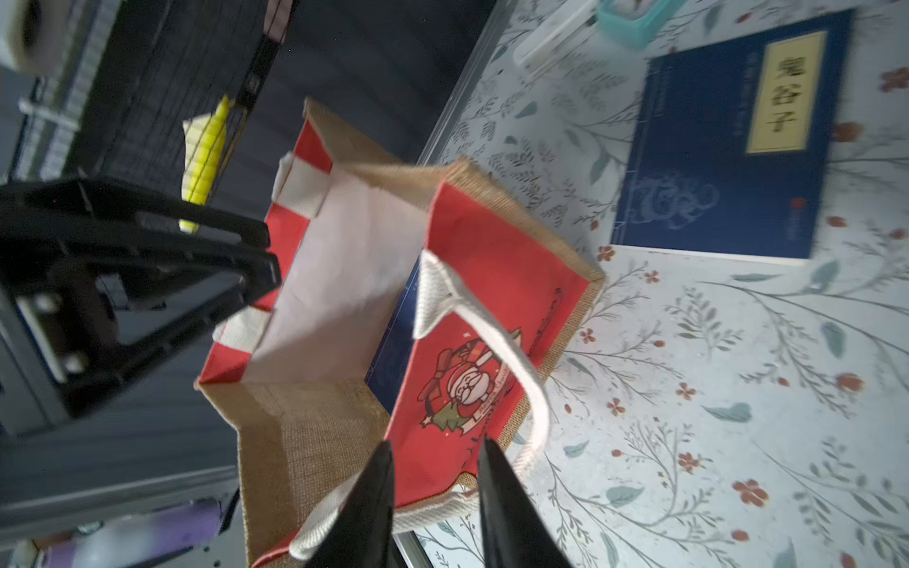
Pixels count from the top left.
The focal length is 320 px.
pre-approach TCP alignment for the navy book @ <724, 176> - Right 0.237 meters, up 0.041 meters.
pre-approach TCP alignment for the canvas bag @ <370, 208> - Left 0.065 meters, up 0.014 meters.
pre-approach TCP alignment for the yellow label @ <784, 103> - Right 0.273 meters, up 0.091 meters.
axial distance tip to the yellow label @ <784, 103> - 0.226 meters.
